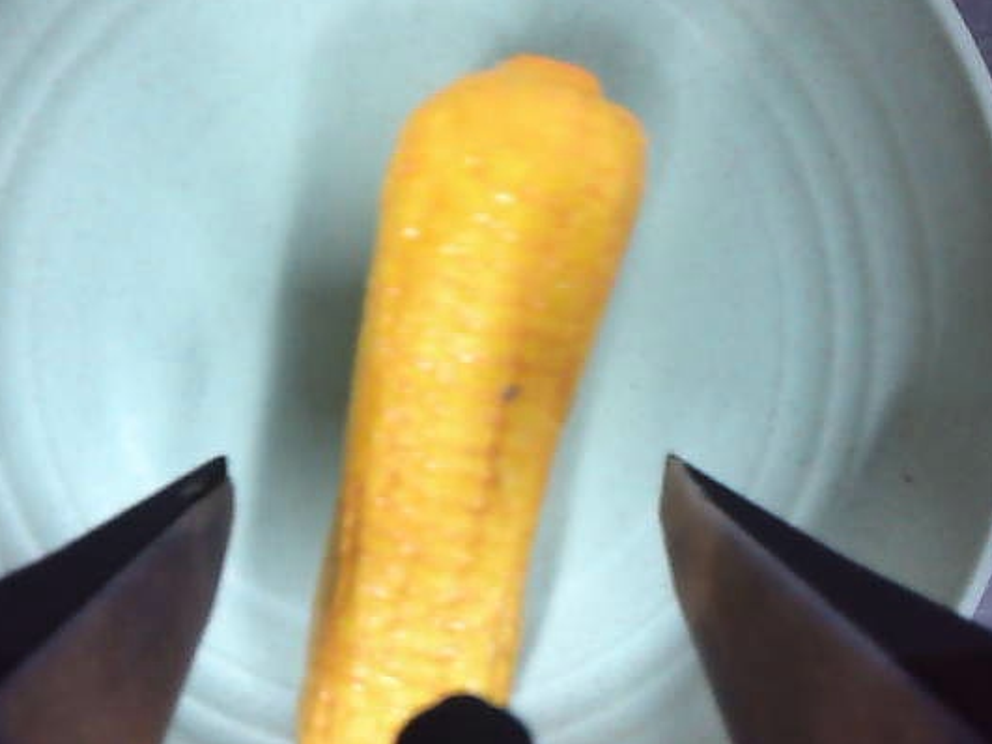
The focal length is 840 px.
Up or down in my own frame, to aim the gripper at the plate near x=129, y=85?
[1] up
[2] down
1
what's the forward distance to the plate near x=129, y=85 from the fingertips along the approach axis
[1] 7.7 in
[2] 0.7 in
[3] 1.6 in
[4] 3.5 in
3
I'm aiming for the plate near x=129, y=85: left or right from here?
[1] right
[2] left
2
